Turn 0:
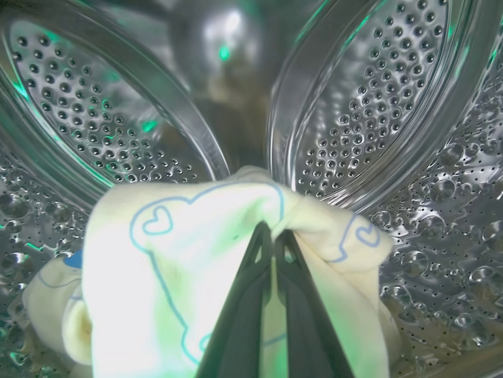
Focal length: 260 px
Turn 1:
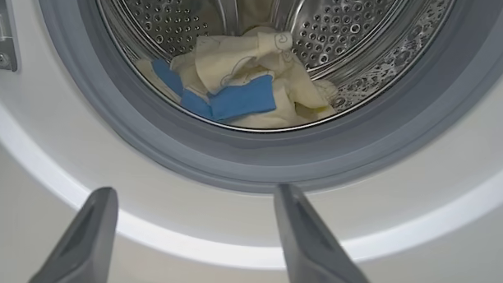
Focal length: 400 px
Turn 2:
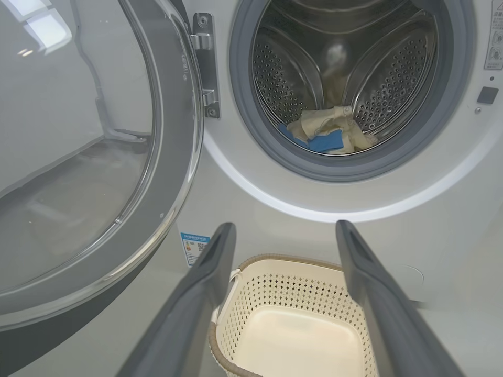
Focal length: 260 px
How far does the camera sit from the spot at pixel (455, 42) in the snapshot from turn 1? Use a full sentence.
The camera's distance to the spot at pixel (455, 42) in the snapshot from turn 1 comes out to 12.2in.

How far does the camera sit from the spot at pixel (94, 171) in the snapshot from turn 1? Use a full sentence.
The camera sees the spot at pixel (94, 171) in the snapshot from turn 1 at a depth of 12.9in.

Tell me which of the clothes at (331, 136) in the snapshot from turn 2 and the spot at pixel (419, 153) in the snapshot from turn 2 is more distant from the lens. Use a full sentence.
Of the clothes at (331, 136) in the snapshot from turn 2 and the spot at pixel (419, 153) in the snapshot from turn 2, the more remote from the camera is the clothes at (331, 136) in the snapshot from turn 2.

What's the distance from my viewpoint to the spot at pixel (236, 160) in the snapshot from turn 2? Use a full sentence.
The camera's distance to the spot at pixel (236, 160) in the snapshot from turn 2 comes out to 17.7in.

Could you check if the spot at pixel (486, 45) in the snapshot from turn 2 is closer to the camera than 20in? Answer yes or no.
yes

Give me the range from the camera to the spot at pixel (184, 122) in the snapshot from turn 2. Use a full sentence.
The depth of the spot at pixel (184, 122) in the snapshot from turn 2 is 10.7in.

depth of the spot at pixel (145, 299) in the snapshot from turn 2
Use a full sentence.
The spot at pixel (145, 299) in the snapshot from turn 2 has a depth from the camera of 22.4in.

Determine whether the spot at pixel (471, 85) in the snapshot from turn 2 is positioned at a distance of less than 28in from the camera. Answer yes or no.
yes

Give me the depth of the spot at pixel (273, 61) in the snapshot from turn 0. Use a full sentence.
Seen from the camera, the spot at pixel (273, 61) in the snapshot from turn 0 lies at a depth of 10.2in.

